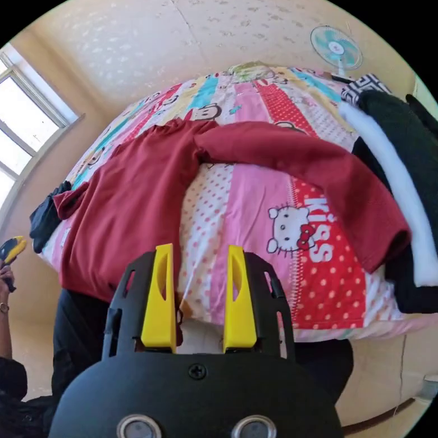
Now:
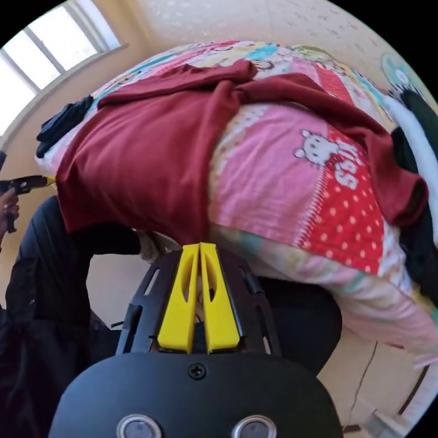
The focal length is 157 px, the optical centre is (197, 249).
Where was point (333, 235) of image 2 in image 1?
[316, 313]
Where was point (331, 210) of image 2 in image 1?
[310, 294]
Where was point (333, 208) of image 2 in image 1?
[312, 291]
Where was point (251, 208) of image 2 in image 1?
hidden
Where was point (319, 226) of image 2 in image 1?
[301, 310]
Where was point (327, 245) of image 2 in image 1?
[312, 321]
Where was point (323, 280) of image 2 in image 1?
[318, 340]
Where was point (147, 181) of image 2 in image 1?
hidden
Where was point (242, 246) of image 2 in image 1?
hidden
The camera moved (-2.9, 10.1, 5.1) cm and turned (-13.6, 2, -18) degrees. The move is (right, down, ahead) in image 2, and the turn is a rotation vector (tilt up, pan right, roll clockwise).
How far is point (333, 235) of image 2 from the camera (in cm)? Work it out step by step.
Match in image 1: (316, 313)
Lens distortion: too large to triangulate
Depth ≈ 13.6 cm
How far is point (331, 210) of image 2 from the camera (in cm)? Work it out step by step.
Match in image 1: (310, 294)
Lens distortion: too large to triangulate
Depth ≈ 13.5 cm
